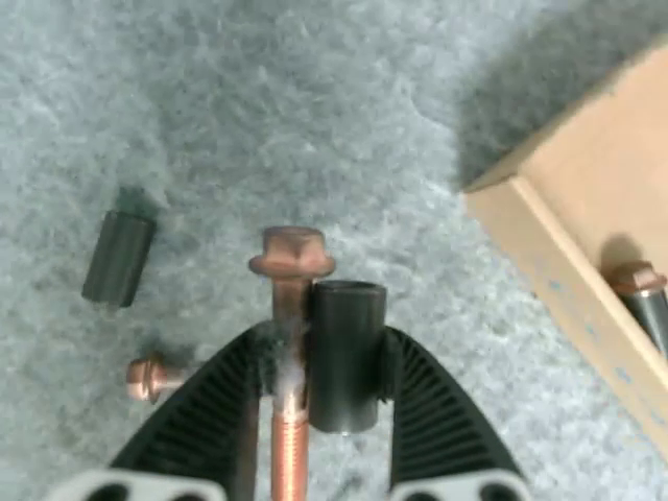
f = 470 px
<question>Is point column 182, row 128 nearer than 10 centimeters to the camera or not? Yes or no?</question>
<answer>no</answer>
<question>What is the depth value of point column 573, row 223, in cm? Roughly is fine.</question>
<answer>21 centimeters</answer>
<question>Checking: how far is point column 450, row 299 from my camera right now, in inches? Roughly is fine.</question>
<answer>8 inches</answer>
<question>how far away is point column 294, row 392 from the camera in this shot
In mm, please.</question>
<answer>109 millimeters</answer>
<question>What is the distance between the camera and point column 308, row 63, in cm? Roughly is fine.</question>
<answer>20 centimeters</answer>
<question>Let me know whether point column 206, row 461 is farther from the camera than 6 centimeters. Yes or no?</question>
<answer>yes</answer>
